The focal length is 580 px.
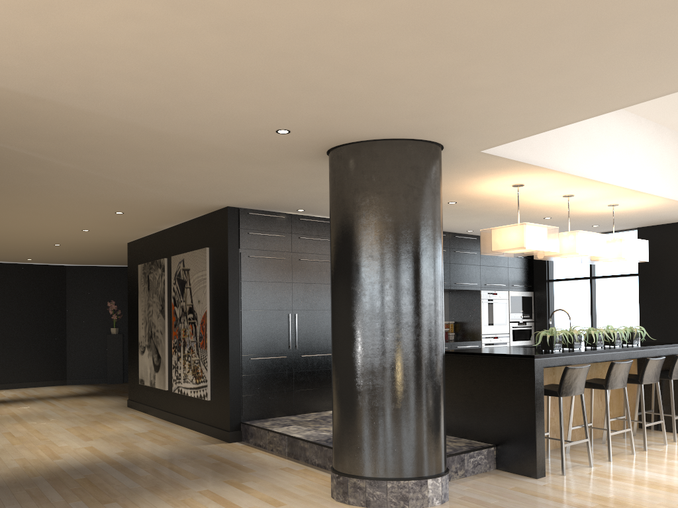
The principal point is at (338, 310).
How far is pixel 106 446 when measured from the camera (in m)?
6.60

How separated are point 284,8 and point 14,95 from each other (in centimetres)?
190

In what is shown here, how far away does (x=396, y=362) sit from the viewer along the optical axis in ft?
14.2

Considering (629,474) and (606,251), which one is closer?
(629,474)

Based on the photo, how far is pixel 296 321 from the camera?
725 centimetres

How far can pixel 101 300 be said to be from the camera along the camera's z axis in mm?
13577

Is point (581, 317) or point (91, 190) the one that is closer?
point (91, 190)

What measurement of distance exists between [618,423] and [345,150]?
16.1 ft

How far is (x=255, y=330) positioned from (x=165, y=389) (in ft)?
7.12

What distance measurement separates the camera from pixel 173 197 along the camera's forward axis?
6.27 m

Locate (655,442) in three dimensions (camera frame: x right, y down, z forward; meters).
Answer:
(3.48, 1.46, 6.42)

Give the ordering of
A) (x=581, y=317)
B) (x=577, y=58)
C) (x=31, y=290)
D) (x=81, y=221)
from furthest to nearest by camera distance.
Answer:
1. (x=31, y=290)
2. (x=581, y=317)
3. (x=81, y=221)
4. (x=577, y=58)

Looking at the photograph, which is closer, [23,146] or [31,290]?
[23,146]

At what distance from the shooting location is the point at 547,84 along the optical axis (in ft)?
11.0

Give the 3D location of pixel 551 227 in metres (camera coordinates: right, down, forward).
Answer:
(2.10, -0.82, 5.77)

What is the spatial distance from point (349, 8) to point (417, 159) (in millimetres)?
1937

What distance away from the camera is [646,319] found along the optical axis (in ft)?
28.6

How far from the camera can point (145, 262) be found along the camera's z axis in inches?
356

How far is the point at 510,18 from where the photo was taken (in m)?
2.62

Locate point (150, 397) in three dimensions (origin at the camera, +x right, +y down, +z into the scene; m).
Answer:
(-2.85, 1.33, 8.84)

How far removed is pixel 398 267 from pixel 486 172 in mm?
1680

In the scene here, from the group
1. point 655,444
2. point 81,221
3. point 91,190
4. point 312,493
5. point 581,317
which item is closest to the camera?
point 312,493

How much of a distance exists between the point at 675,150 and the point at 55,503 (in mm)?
7330
